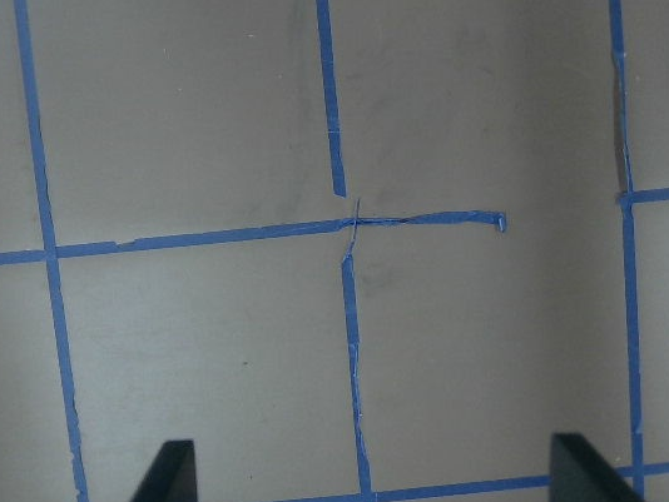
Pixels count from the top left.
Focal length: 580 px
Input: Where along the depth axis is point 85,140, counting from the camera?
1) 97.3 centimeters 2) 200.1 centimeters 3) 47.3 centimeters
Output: 3
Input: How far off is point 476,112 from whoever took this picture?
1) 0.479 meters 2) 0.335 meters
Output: 1
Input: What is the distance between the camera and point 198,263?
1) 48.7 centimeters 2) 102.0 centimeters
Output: 1
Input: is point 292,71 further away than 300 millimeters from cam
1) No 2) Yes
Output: 2
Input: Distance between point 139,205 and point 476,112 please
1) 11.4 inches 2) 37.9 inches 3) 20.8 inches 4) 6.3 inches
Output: 1
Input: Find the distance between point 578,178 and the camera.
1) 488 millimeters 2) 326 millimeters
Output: 1
